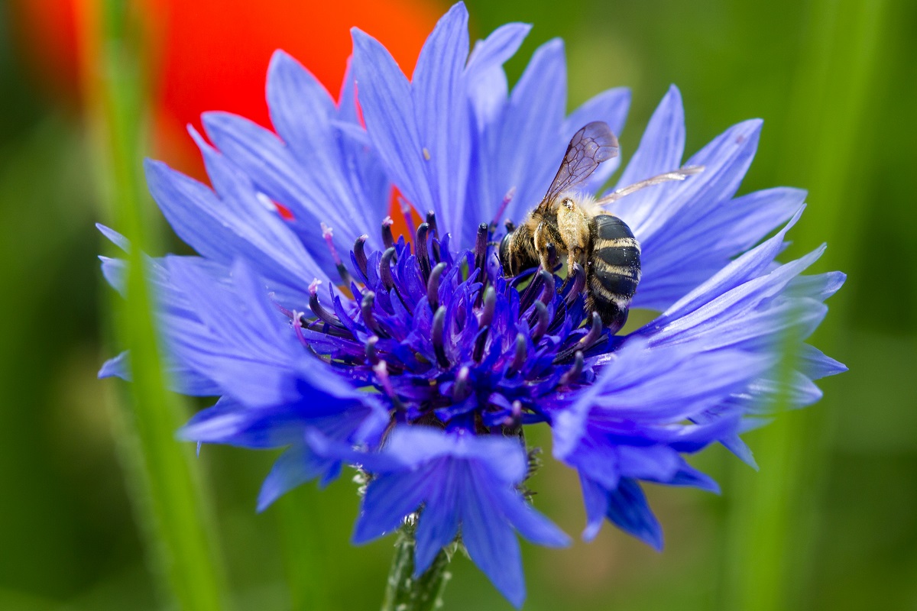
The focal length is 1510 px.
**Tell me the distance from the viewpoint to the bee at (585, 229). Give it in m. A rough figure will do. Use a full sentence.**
The estimated depth of the bee at (585, 229) from the camera is 0.09 m.

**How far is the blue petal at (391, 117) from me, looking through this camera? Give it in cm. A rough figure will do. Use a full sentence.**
The blue petal at (391, 117) appears at a camera distance of 9 cm.

